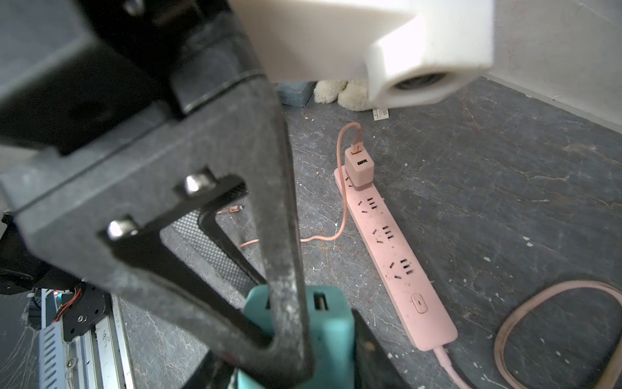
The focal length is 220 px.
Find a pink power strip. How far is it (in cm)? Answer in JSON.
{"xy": [424, 316], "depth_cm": 23.2}
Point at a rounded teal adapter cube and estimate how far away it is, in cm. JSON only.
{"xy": [331, 319], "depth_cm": 7.1}
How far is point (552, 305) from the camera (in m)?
0.236
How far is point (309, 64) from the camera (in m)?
0.067
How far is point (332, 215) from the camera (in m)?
0.334
